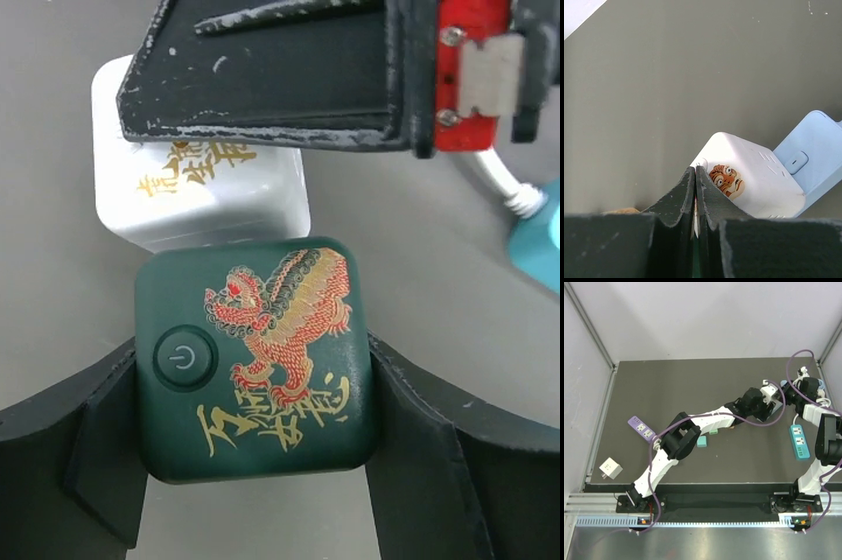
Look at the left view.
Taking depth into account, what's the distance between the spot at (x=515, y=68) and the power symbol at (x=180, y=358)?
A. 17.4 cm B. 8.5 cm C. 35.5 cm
B.
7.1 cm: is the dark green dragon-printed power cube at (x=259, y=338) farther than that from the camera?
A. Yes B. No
A.
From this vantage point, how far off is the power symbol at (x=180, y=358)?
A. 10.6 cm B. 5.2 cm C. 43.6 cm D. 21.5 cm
A.
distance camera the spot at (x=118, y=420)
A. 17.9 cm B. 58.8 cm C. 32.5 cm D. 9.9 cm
D.
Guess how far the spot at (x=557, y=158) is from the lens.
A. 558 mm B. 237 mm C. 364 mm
B.
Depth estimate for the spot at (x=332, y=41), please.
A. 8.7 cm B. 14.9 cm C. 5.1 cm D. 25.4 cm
A.
